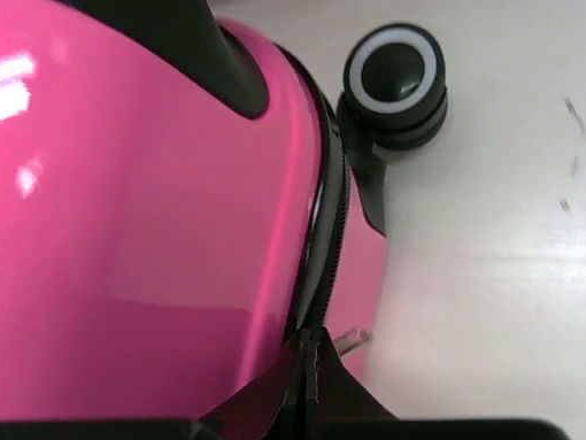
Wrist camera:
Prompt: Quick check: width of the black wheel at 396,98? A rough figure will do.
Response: 5 centimeters

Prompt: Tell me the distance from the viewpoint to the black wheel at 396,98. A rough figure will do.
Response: 24 centimeters

